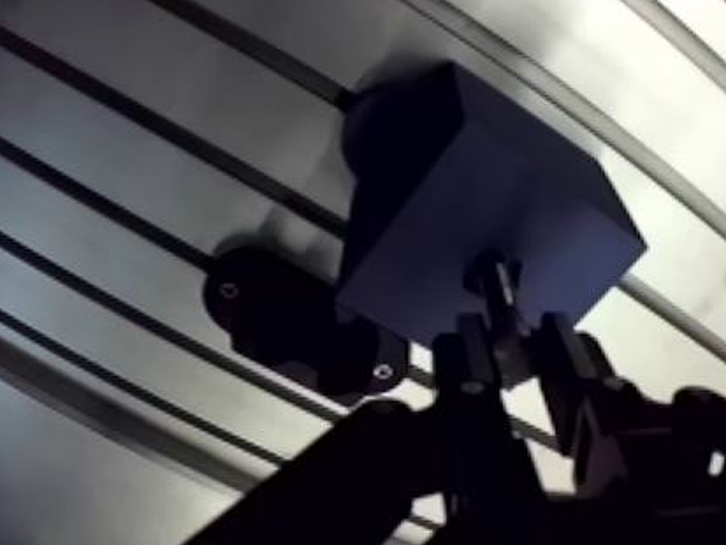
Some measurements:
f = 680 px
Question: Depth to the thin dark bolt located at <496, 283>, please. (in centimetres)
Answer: about 19.6cm

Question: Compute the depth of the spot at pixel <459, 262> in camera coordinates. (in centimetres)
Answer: about 21.2cm

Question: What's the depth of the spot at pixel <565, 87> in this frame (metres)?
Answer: about 0.252m

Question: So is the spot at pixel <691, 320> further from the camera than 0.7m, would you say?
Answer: no

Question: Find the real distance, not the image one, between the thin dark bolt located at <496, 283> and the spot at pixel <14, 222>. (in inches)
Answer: about 9.2in

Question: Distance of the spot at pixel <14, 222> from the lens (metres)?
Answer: about 0.298m

